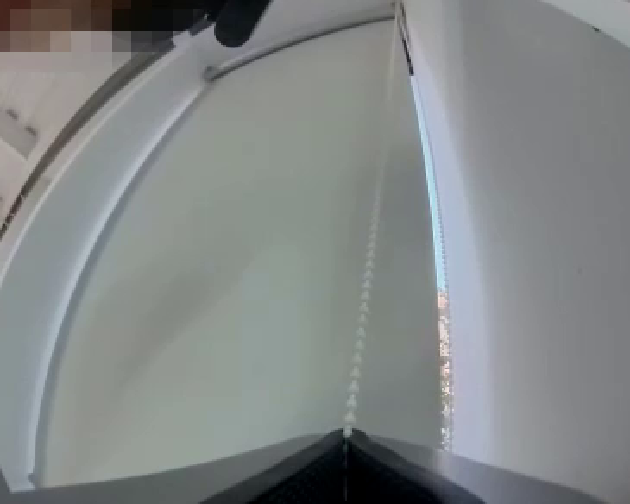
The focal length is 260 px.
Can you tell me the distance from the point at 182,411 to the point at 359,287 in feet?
0.735

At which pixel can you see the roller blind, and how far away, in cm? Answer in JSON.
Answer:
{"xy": [214, 290], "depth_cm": 29.8}

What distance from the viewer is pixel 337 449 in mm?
82

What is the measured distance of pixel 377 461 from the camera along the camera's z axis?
67 mm

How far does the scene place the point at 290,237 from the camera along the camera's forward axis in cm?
29.5

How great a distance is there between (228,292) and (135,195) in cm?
49.8

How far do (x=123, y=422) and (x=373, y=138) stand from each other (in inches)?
19.34

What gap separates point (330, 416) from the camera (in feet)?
0.572

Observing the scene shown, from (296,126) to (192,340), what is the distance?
36.6 cm

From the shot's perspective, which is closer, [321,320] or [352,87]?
[321,320]

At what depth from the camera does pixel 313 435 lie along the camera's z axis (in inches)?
6.71

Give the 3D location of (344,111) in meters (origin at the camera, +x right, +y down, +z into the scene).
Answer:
(0.043, -0.231, 0.413)

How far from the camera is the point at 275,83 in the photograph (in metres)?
0.629

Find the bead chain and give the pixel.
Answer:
(366, 273)

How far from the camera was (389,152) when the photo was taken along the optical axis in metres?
0.314

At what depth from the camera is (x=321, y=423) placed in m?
0.173

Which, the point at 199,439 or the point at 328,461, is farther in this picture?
the point at 199,439

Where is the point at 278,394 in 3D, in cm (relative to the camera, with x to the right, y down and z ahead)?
(-3.4, 11.9, 20.1)

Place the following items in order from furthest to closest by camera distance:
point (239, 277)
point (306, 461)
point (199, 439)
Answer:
point (239, 277) > point (199, 439) > point (306, 461)
